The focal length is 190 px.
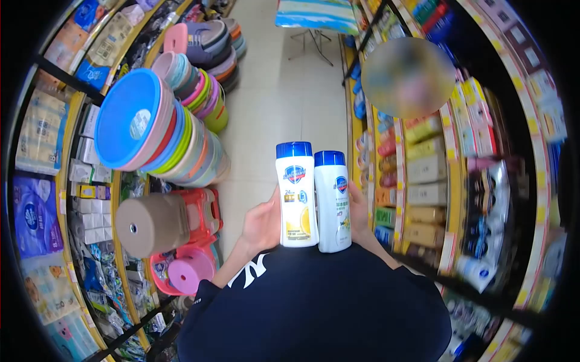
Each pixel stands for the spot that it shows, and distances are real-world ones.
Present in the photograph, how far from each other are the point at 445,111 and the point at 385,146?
45.4 cm

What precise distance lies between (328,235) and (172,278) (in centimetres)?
99.1

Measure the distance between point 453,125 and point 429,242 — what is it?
348 mm

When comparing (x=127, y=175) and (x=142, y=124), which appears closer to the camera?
(x=142, y=124)

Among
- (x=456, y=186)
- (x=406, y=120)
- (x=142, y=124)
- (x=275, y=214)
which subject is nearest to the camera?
(x=275, y=214)

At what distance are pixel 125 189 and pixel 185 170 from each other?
0.428 meters

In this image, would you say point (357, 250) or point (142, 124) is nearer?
point (357, 250)

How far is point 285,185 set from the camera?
0.263 m

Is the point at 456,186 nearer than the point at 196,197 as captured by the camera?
Yes

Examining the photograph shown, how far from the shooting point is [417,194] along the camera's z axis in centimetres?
51.5

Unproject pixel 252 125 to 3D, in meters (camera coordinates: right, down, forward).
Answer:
(-0.283, -0.477, 1.397)

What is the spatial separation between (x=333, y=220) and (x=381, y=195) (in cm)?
62.7

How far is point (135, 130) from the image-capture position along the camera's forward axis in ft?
1.628

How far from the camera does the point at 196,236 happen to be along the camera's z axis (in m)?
0.930

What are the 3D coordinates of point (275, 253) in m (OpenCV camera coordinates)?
(-0.017, 0.100, 0.257)

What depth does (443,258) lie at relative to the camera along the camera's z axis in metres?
0.327

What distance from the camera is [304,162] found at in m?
0.266

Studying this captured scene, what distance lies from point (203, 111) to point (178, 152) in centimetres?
44.9

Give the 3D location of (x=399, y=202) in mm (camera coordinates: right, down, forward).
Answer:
(423, 65, 606)

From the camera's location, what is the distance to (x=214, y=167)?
0.950 m

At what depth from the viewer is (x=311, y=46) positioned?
1326 mm

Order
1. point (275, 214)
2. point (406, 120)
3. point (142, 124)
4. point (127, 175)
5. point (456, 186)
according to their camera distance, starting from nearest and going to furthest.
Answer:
1. point (275, 214)
2. point (456, 186)
3. point (142, 124)
4. point (406, 120)
5. point (127, 175)

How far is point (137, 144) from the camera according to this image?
1.323 ft
